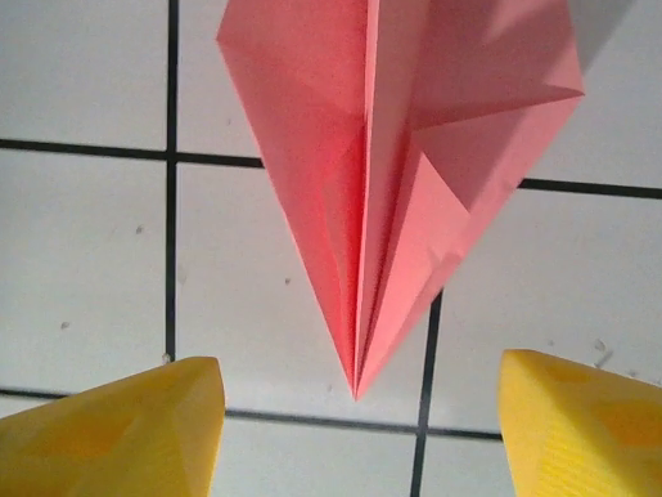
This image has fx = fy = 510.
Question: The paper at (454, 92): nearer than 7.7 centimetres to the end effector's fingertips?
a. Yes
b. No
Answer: b. No

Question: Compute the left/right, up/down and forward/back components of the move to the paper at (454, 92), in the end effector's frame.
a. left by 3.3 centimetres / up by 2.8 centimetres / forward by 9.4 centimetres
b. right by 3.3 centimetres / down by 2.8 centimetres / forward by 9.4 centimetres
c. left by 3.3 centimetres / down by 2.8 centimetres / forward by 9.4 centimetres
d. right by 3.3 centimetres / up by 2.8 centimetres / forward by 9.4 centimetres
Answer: d. right by 3.3 centimetres / up by 2.8 centimetres / forward by 9.4 centimetres

